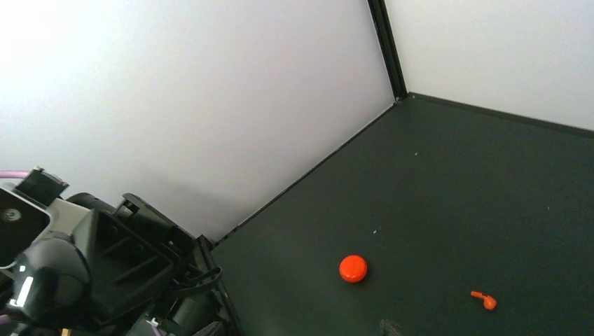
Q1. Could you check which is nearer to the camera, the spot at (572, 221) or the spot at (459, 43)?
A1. spot at (572, 221)

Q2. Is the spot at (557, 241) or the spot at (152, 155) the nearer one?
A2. spot at (557, 241)

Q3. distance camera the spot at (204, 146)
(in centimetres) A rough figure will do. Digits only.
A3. 72

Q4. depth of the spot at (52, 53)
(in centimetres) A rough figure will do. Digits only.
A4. 52

